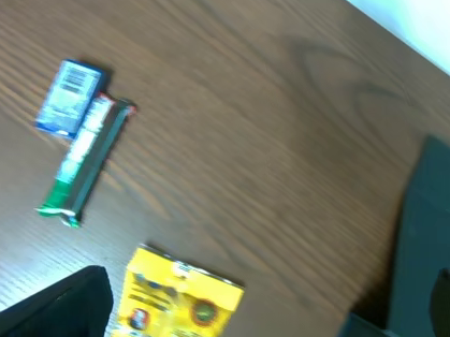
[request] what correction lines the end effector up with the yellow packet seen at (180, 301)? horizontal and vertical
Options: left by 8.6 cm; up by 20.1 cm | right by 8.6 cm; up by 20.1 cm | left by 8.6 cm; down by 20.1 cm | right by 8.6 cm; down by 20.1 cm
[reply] left by 8.6 cm; down by 20.1 cm
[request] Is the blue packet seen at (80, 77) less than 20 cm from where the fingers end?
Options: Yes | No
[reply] No
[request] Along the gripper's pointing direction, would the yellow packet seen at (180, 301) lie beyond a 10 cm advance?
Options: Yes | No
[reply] Yes
